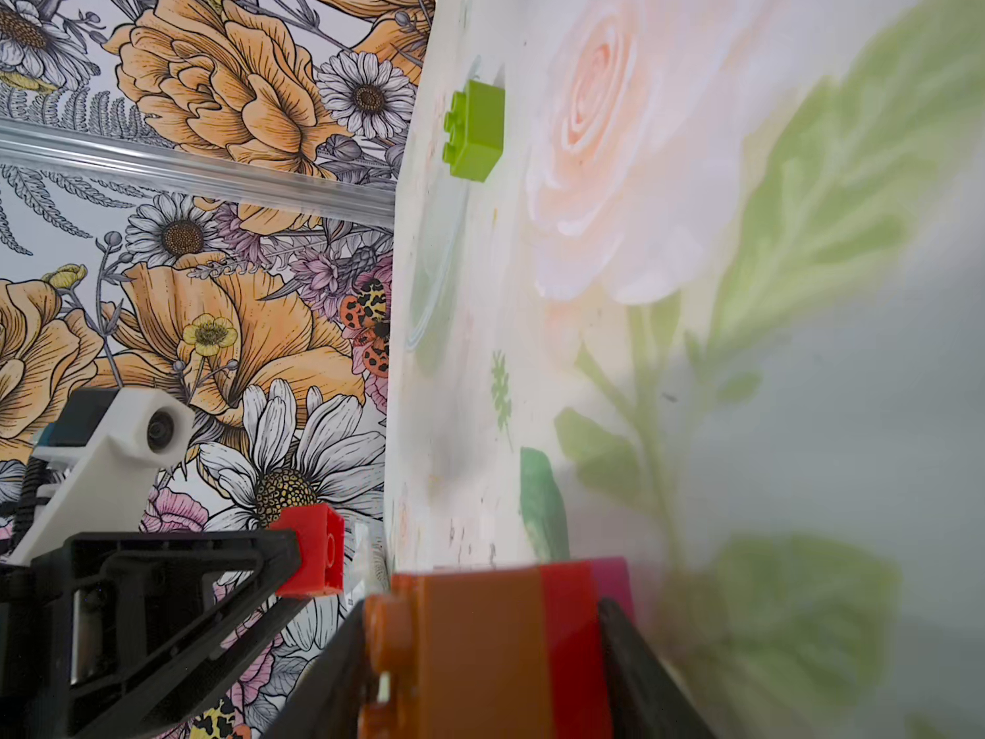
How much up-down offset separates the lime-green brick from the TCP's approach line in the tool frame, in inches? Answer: 3.6 inches up.
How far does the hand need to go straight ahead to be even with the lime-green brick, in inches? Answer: 7.1 inches.
